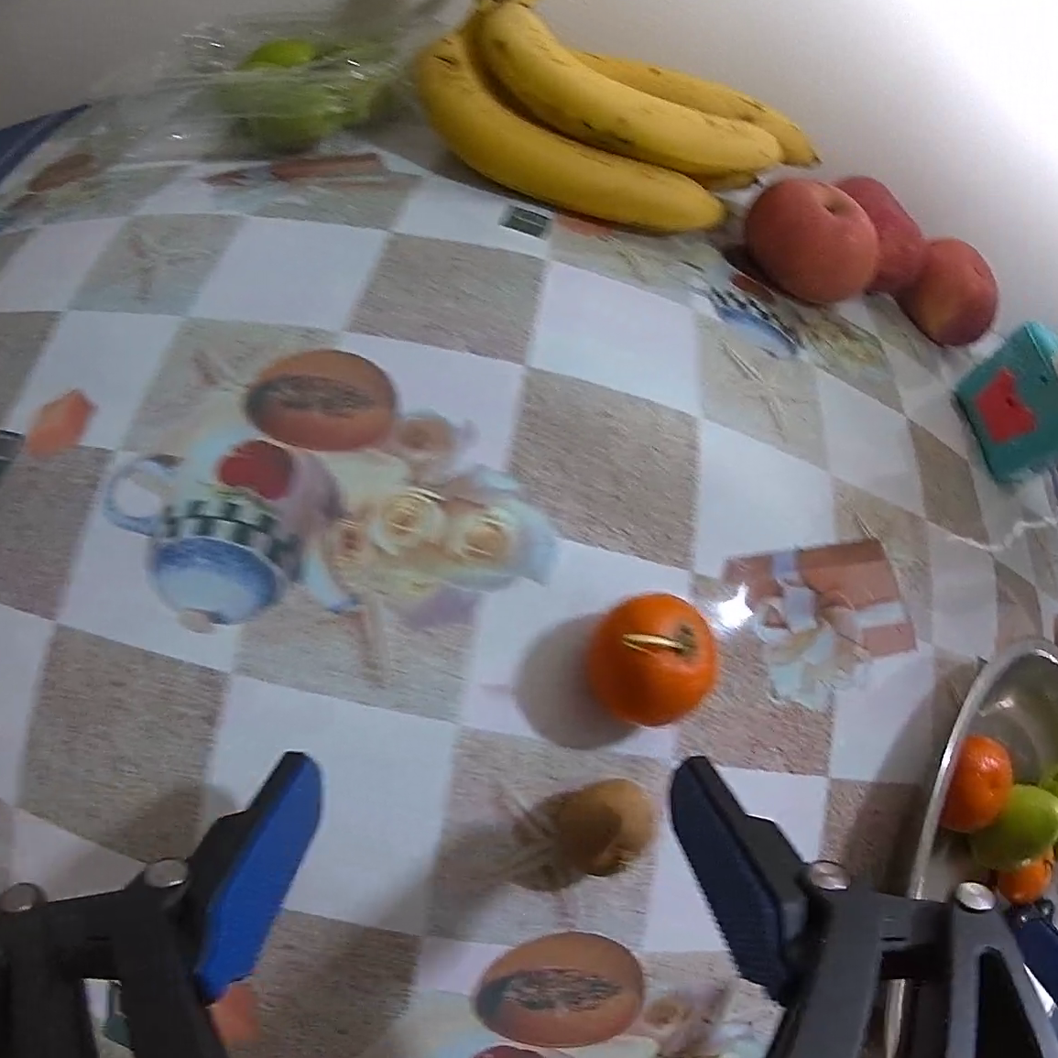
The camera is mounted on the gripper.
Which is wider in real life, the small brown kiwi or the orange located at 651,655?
The orange
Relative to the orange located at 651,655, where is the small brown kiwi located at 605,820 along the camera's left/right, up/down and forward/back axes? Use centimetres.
Left 1.1 cm, then down 4.1 cm, then back 0.4 cm
